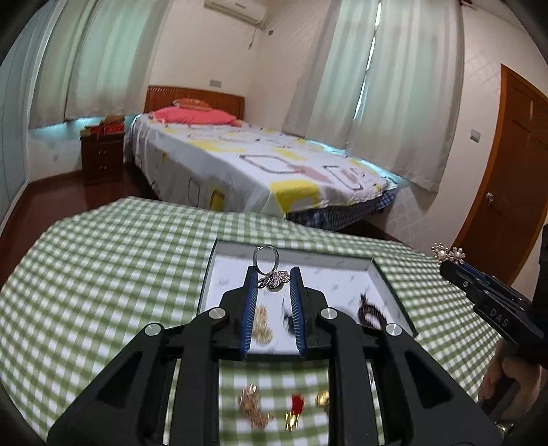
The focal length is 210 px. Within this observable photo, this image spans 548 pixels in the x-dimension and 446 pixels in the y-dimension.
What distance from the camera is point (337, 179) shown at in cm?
100.3

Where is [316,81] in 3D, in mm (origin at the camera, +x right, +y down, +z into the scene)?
(431, -1413, 1770)

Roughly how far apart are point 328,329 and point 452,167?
1869 mm

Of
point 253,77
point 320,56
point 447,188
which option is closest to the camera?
point 447,188

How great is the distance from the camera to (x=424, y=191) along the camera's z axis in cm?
142.4

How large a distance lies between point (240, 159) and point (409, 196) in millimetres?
1493

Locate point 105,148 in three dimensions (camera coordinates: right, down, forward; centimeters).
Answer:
(-153.4, -65.9, 137.6)

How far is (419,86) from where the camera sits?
44.65 inches

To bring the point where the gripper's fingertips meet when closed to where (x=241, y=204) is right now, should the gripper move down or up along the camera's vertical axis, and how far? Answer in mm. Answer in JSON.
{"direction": "up", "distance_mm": 87}

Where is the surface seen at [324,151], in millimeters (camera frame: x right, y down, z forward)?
(429, -591, 1699)

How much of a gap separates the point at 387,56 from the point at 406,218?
58.27 inches

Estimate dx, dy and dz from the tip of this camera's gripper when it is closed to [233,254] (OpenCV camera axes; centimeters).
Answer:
(-7.6, 2.7, 25.6)

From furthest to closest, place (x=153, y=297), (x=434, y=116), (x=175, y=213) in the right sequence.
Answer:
(x=434, y=116) → (x=175, y=213) → (x=153, y=297)

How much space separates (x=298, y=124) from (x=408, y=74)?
49.57 inches

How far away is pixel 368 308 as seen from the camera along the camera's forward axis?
0.324 metres

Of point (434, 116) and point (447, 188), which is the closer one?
point (434, 116)

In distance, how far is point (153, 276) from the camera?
0.294m

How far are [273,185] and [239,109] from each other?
255.3 cm

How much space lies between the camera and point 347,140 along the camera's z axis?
179.9 centimetres

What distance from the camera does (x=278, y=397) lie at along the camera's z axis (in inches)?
7.06

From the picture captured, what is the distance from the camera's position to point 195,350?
5.7 centimetres

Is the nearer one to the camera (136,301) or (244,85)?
(136,301)

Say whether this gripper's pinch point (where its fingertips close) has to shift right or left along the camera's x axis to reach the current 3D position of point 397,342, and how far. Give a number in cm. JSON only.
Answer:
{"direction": "right", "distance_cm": 4.5}

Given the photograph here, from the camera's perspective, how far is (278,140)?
1639 mm

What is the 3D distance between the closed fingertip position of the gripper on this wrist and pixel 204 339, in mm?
72

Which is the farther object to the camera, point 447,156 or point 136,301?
point 447,156

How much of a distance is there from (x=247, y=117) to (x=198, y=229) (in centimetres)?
266.1
